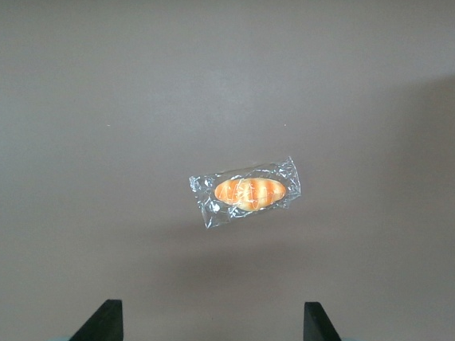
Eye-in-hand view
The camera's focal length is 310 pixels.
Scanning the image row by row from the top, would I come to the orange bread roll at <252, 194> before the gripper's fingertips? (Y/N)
Y
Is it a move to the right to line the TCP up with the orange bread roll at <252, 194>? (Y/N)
Y
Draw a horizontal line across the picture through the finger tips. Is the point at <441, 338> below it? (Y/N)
Y
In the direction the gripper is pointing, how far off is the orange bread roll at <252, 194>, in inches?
~16.9 inches
